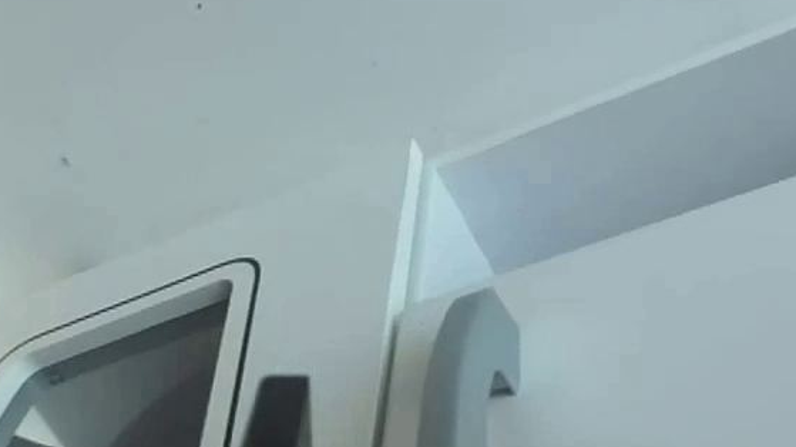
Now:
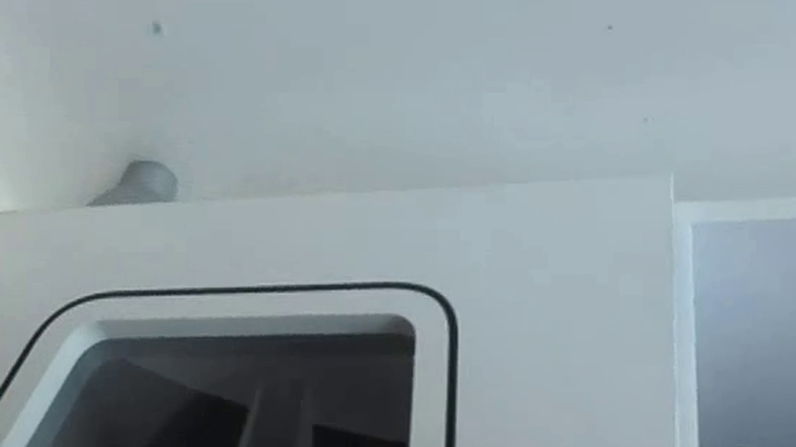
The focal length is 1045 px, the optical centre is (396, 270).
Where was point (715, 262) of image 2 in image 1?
[472, 196]
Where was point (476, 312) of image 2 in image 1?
[275, 261]
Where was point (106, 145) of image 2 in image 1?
[51, 265]
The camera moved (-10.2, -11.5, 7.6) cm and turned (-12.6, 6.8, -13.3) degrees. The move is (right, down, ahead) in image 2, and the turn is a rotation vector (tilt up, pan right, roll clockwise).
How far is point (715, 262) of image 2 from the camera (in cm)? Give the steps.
In image 1: (472, 196)
Lens distortion: small
Corrected for the turn = (472, 196) rotated by (12.6, -6.8, 13.3) degrees = (392, -34)
Parallax in x = 392 - 715 = -323 px
Pixels from centre = 392 - 396 = -4 px
Depth = (focal length * move right - pixels from centre * move ahead) / parallax = (1045 * (-10.2) - (-4) * 7.6) / (-323) = (-10659 - (-30.4)) / (-323) = -10628.6 / (-323) = 32.9 cm
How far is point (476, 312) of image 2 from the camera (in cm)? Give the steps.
In image 1: (275, 261)
Lens distortion: small
Corrected for the turn = (275, 261) rotated by (12.6, -6.8, 13.3) degrees = (175, -18)
Parallax in y = -18 - 312 = -330 px
Pixels from centre = -18 - 270 = -288 px
Depth = (focal length * move down - pixels from centre * move ahead) / parallax = (1045 * (-11.5) - (-288) * 7.6) / (-330) = (-12017.5 - (-2188.8)) / (-330) = -9828.7 / (-330) = 29.8 cm
